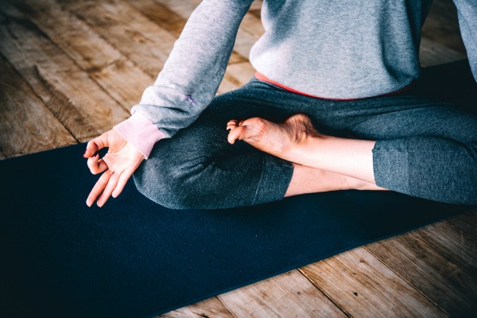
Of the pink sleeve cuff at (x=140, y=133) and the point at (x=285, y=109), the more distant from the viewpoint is the point at (x=285, y=109).
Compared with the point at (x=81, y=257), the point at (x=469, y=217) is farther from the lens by 0.23 metres.
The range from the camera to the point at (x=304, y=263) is 1.42 metres.
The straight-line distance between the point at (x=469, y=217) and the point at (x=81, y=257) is 0.96 metres.
